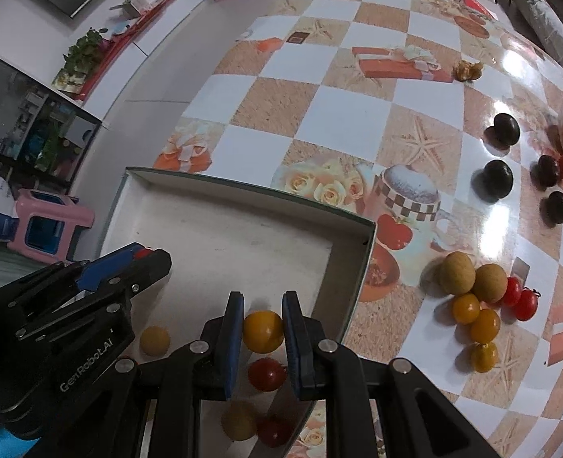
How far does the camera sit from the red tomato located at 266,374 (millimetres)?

about 131 millimetres

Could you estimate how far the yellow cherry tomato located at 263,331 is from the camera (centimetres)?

about 10.2 centimetres

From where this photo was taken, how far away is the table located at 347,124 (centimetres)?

about 18.1 centimetres

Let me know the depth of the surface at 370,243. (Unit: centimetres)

about 12.6 centimetres

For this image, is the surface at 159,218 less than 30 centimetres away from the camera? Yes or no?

yes

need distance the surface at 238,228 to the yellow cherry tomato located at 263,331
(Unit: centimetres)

about 9.5 centimetres

